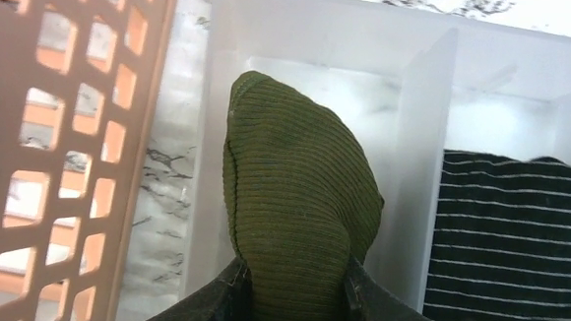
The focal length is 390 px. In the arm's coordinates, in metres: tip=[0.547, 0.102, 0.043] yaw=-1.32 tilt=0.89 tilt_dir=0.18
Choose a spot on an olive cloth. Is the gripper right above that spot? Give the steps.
Olive cloth: pixel (305, 201)
Where the gripper would land: (301, 259)
Error right in the picture ≈ 0.001 m
Error up in the picture ≈ 0.021 m
Picture right, in the arm's axes = (cos(yaw), sin(yaw)) = (cos(-1.32), sin(-1.32)) = (0.248, -0.969)
Picture up, in the arm's axes = (-sin(yaw), cos(yaw)) = (0.969, 0.248)
Move = error right · picture right + error up · picture up = 0.001 · (0.248, -0.969) + 0.021 · (0.969, 0.248) = (0.021, 0.004) m
Goal = tip + move = (0.547, 0.102) + (0.021, 0.004) = (0.568, 0.106) m
Distance to move = √(0.021² + 0.004²) = 0.021 m
Lined up (within 0.02 m)? 0.021 ≥ 0.02, so no
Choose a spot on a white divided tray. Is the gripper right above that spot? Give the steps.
White divided tray: pixel (421, 83)
Where the gripper would land: (301, 259)
Error right in the picture ≈ 0.047 m
Error up in the picture ≈ 0.065 m
Picture right, in the arm's axes = (cos(yaw), sin(yaw)) = (cos(-1.32), sin(-1.32)) = (0.248, -0.969)
Picture up, in the arm's axes = (-sin(yaw), cos(yaw)) = (0.969, 0.248)
Move = error right · picture right + error up · picture up = 0.047 · (0.248, -0.969) + 0.065 · (0.969, 0.248) = (0.075, -0.029) m
Goal = tip + move = (0.547, 0.102) + (0.075, -0.029) = (0.622, 0.073) m
Distance to move = √(0.075² + (-0.029)²) = 0.080 m
Lined up (within 0.02 m)? 0.080 ≥ 0.02, so no
